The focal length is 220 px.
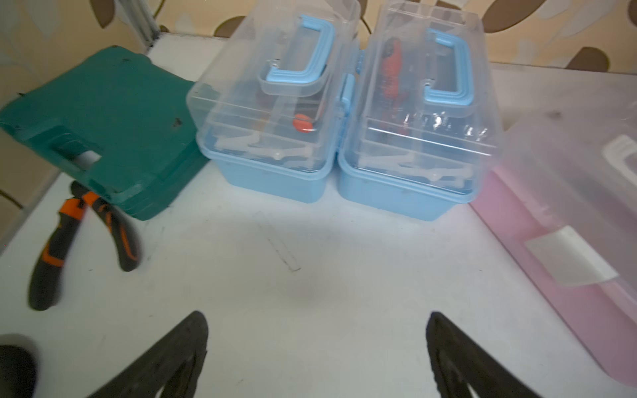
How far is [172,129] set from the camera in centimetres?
28.7

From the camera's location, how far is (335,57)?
261mm

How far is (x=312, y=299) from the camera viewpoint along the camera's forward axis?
250mm

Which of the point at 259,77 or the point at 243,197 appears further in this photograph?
the point at 243,197

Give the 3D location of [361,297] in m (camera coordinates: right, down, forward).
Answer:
(0.049, 0.106, 0.253)

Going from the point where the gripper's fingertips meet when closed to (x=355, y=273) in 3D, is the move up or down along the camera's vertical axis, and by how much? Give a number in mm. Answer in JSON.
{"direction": "down", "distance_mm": 35}

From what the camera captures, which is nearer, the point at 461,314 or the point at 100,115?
the point at 461,314

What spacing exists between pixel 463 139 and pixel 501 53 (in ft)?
1.437

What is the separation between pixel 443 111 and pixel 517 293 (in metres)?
0.215

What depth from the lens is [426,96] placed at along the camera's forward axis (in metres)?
0.243

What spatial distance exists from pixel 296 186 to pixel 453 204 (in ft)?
0.606

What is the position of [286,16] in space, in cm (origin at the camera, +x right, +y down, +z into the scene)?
(-4.0, -22.2, 29.2)

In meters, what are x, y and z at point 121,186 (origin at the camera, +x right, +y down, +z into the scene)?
(-0.216, -0.011, 0.245)

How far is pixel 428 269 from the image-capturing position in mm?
268

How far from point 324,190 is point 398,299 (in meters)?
0.156

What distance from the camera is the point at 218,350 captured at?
0.742ft

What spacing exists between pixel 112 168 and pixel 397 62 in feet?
1.167

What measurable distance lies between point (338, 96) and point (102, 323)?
1.121 feet

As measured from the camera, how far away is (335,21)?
28.9cm

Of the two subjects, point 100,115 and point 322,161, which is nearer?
point 322,161

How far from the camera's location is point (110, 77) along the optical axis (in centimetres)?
32.1

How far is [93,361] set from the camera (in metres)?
0.218

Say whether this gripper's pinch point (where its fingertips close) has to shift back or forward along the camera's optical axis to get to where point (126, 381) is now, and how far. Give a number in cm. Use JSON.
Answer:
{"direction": "back", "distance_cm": 3.5}

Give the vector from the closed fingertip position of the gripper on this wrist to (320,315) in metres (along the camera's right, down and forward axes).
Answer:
(0.003, 0.071, 0.148)

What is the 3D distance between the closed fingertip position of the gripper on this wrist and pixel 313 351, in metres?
0.165
